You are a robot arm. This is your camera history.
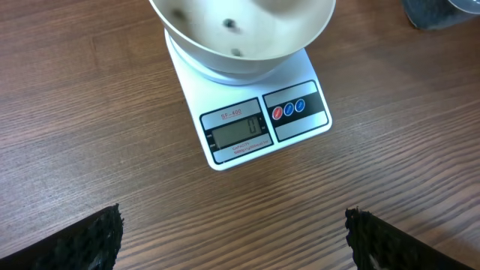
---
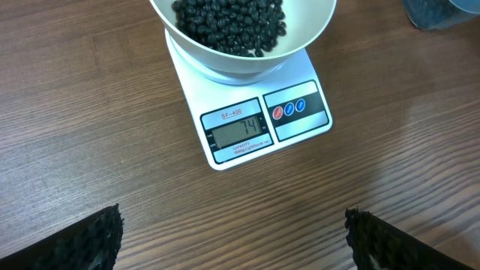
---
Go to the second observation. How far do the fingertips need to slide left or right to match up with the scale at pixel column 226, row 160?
Left by 1.5 cm.
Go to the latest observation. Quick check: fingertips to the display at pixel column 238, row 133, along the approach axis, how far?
16.4 cm.
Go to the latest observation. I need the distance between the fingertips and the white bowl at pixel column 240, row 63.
13.4 cm.
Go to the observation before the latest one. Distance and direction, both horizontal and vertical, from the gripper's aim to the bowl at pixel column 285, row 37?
Right by 4.9 cm, then up by 5.2 cm.
